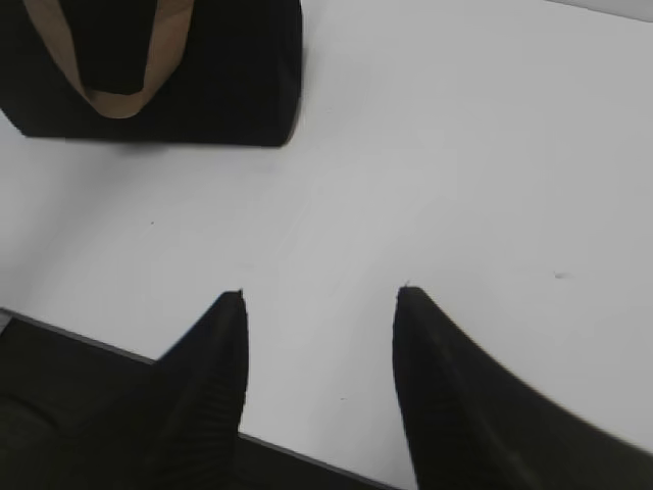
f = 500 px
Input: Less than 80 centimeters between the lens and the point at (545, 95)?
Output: Yes.
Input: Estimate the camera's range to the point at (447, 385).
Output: Approx. 8.2 centimeters.
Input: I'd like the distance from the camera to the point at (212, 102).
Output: Approx. 41.3 centimeters.
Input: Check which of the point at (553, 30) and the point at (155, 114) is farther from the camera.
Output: The point at (553, 30).
